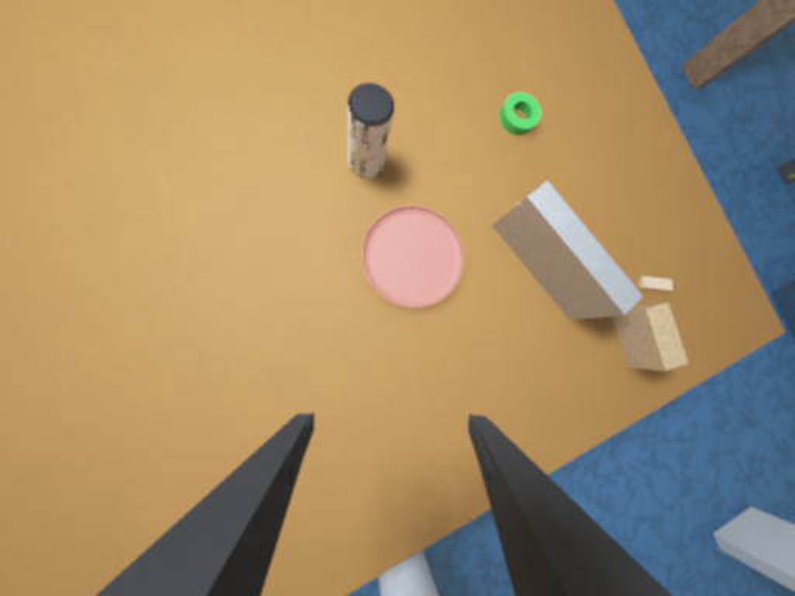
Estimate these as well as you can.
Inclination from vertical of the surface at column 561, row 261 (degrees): 0
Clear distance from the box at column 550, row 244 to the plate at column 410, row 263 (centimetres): 6.1
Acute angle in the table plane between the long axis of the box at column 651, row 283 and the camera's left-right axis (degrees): 5
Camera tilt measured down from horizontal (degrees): 79
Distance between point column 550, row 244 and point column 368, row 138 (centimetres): 26.6
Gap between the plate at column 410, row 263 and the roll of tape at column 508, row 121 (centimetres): 19.1
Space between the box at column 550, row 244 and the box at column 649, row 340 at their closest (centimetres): 4.6
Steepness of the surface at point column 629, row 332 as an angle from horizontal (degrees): 90
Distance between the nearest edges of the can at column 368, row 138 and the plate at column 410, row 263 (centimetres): 5.8
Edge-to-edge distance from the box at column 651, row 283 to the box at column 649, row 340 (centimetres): 3.5
